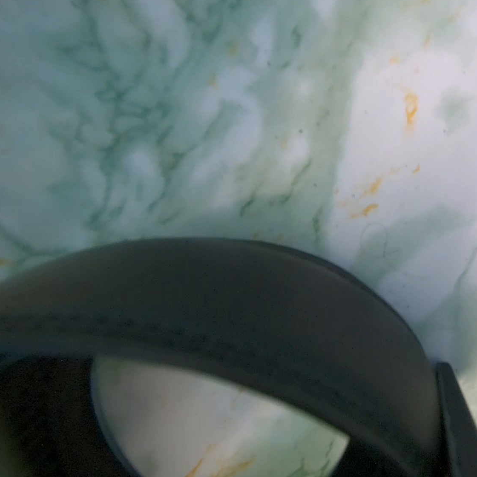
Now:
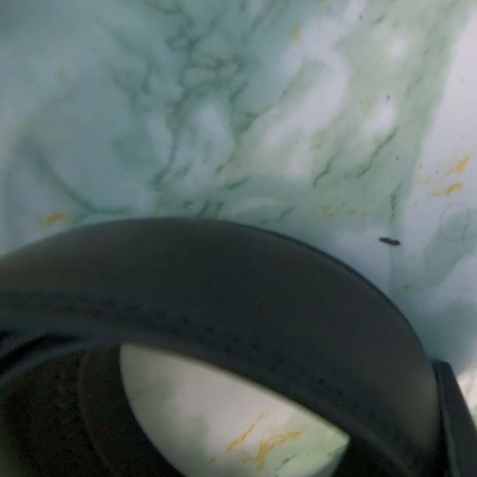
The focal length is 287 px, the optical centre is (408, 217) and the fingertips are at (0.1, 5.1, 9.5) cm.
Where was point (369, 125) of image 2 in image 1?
[287, 157]
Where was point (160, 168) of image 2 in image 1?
[96, 209]
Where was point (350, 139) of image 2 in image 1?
[270, 171]
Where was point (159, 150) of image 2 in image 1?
[95, 192]
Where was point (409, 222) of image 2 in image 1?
[332, 242]
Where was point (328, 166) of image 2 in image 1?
[252, 196]
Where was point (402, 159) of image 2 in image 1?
[320, 185]
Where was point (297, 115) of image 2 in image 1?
[220, 152]
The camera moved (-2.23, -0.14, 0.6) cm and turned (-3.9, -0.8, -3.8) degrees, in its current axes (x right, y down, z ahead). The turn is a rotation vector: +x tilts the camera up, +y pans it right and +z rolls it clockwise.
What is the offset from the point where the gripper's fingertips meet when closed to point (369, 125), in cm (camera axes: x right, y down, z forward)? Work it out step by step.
Same point in image 1: (287, 157)
Lens distortion: small
With the camera's turn undone = (287, 157) rotated by (3.9, 0.8, 3.8) degrees = (295, 129)
Parallax in x = 295 - 369 = -74 px
Pixels from centre = 295 - 408 = -113 px
Depth = (focal length × move right - pixels from centre × move ahead) / parallax = (287 × (-2.23) - (-113) × 0.6) / (-74) = (-640.01 - (-67.8)) / (-74) = -572.21 / (-74) = 7.7 cm
Right of the camera ≈ -1.1 cm
Down from the camera ≈ -2.3 cm
Offset = (right, down, depth) - fingertips = (-1.1, -2.3, 7.7) - (0.1, 5.1, 9.5) = (-1.2, -7.4, -1.8) cm
If I closed now, would that point be between the fingertips? no
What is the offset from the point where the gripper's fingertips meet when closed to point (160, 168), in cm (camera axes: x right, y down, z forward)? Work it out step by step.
Same point in image 1: (96, 209)
Lens distortion: small
With the camera's turn undone = (96, 209) rotated by (3.9, 0.8, 3.8) degrees = (104, 169)
Parallax in x = 104 - 160 = -56 px
Pixels from centre = 104 - 408 = -304 px
Depth = (focal length × move right - pixels from centre × move ahead) / parallax = (287 × (-2.23) - (-304) × 0.6) / (-56) = (-640.01 - (-182.4)) / (-56) = -457.61 / (-56) = 8.2 cm
Right of the camera = (x - centre x) × depth / focal length = (160 - 408) × 8.2 / 287 = -7.1 cm
Down from the camera = (y - centre y) × depth / focal length = (168 - 217) × 8.2 / 287 = -1.4 cm
Offset = (right, down, depth) - fingertips = (-7.1, -1.4, 8.2) - (0.1, 5.1, 9.5) = (-7.2, -6.5, -1.3) cm
If I closed now, would that point be between the fingertips? no
